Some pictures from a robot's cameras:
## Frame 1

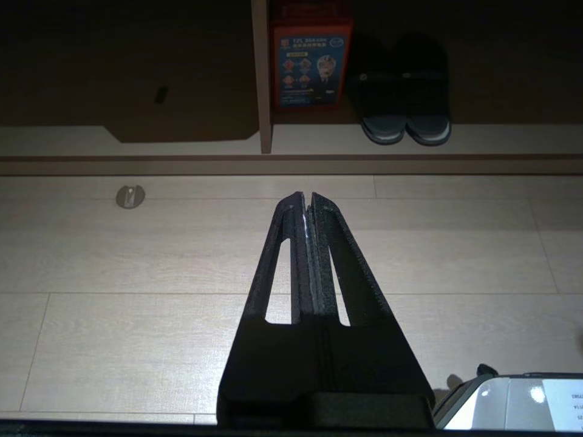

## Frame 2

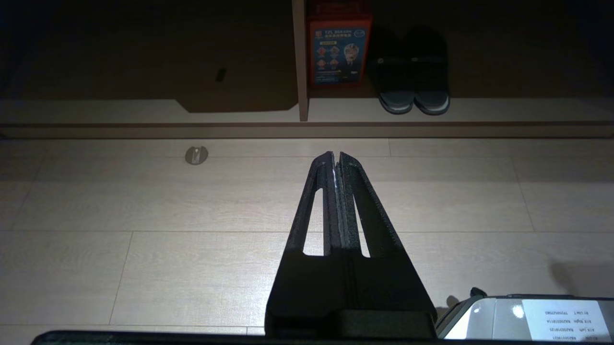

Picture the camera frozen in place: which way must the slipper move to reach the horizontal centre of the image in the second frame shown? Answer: left
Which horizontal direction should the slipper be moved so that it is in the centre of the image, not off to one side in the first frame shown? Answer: left
